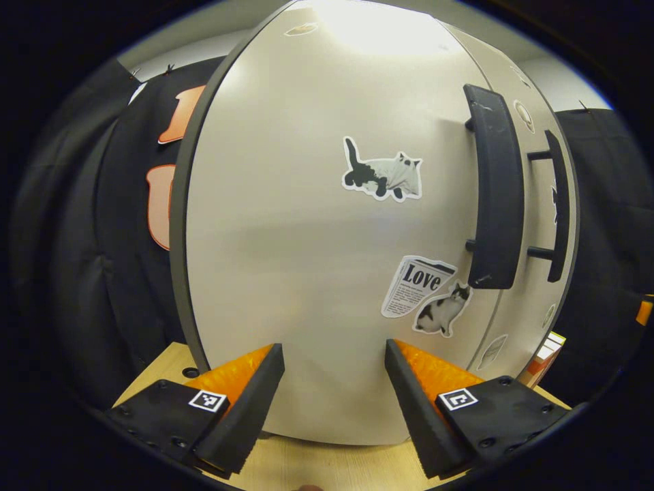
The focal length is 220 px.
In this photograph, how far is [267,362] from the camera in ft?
0.372

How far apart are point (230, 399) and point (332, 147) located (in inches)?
6.90

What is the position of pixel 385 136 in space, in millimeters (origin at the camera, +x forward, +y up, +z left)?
(130, 86, -40)

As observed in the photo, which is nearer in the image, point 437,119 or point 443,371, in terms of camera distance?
point 443,371

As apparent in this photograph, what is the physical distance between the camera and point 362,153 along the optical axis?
5.26 inches

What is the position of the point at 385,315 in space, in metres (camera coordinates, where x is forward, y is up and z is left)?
(0.150, -0.059, -0.043)

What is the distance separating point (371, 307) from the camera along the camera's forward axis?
0.150 m

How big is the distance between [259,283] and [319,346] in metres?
0.074

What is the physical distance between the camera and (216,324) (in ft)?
0.516

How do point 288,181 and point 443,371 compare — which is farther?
point 288,181

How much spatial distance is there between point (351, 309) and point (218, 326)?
4.48 inches

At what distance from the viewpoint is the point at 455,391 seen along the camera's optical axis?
6.4 cm

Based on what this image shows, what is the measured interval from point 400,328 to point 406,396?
7.3 cm

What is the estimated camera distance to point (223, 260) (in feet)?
0.488

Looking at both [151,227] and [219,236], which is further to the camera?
[151,227]

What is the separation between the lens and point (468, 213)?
0.135m

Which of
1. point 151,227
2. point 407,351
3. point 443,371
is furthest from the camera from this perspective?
point 151,227

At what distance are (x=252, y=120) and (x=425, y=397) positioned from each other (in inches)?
8.67

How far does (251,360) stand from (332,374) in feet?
0.276

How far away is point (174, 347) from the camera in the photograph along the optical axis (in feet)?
1.902

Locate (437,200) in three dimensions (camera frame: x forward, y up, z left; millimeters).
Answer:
(135, 36, -77)

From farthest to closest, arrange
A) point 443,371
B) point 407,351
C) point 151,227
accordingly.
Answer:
1. point 151,227
2. point 407,351
3. point 443,371

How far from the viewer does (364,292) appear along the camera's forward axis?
14.8 cm
